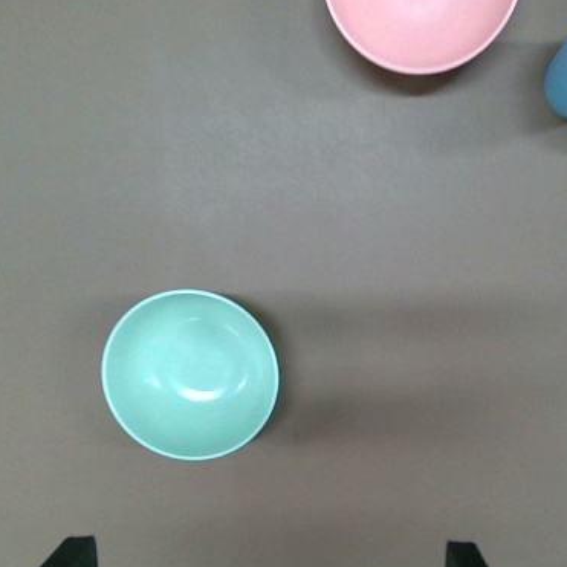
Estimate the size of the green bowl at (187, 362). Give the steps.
True size: about 13.5 cm
Edges: (101, 375), (277, 375)
Size in the image = 277 - 101 = 176 px
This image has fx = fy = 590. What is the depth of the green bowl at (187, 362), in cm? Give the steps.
Depth = focal length * true size / size in the image = 590 * 13.5 / 176 = 45.3 cm
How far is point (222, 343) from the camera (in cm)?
49.1
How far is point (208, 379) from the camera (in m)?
0.499
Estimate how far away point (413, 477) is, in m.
0.520
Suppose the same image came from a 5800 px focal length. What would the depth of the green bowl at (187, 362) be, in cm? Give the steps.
Depth = focal length * true size / size in the image = 5800 * 13.5 / 176 = 444.9 cm
